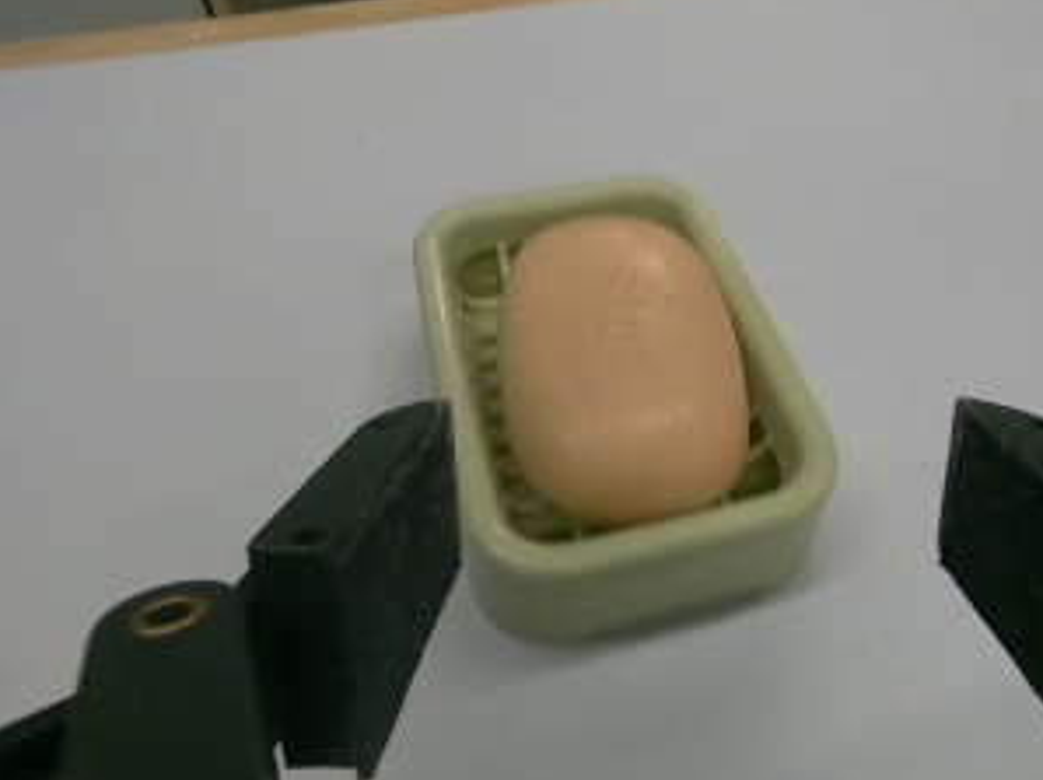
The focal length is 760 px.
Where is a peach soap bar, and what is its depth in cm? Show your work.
Position in the image: (628, 358)
Opposite edges: (500, 382), (740, 356)
Size in pixels = sqrt((740 - 500)^2 + (382 - 356)^2) = 241 px
Actual size ≈ 5.6 cm
Depth = focal length * actual size / size in pixels = 760 * 5.6 / 241 = 17.7 cm
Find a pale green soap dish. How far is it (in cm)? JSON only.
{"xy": [652, 582], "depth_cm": 16.2}
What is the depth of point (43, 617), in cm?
17.3
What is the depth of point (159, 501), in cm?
19.2
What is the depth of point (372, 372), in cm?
21.9
